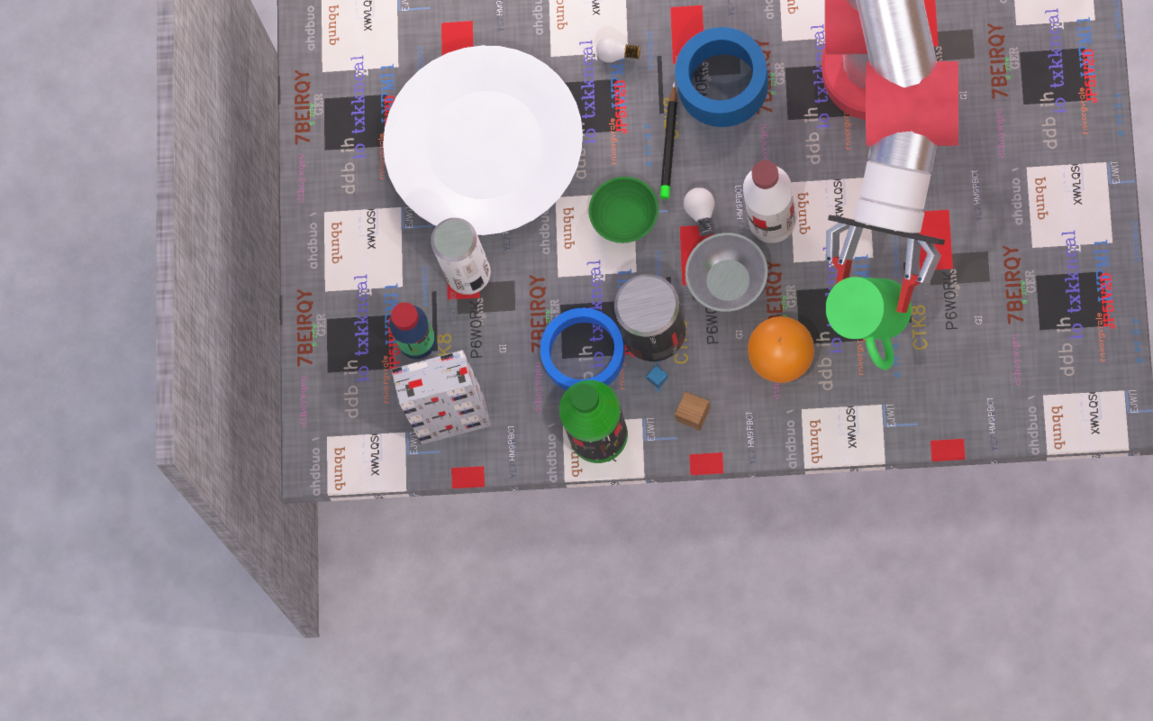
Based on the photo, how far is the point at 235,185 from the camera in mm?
4365

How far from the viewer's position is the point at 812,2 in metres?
4.196

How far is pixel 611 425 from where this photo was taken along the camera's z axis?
3956 millimetres

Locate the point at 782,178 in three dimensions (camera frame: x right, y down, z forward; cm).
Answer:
(23.3, -20.5, 399.1)

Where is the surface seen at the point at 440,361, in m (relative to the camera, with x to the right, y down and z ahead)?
(-0.152, 0.002, 3.931)

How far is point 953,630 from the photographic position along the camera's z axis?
15.422 ft

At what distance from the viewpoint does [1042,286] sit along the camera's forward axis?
4.069m

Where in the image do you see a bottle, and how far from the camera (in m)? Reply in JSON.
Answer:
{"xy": [769, 202], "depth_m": 3.994}

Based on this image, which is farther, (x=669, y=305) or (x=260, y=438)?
(x=260, y=438)

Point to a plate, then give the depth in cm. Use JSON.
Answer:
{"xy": [483, 139], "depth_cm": 418.5}

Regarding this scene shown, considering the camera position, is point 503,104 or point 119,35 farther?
point 119,35

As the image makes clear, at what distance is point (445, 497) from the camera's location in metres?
4.823

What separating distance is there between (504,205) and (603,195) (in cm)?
11.7

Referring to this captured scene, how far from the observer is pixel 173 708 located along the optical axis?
4779 mm

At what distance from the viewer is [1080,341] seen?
4.047 meters

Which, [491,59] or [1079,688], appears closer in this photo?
[491,59]

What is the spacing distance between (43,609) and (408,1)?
1105 mm

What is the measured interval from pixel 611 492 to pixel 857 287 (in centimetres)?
96.6

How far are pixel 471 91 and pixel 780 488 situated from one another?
858 millimetres
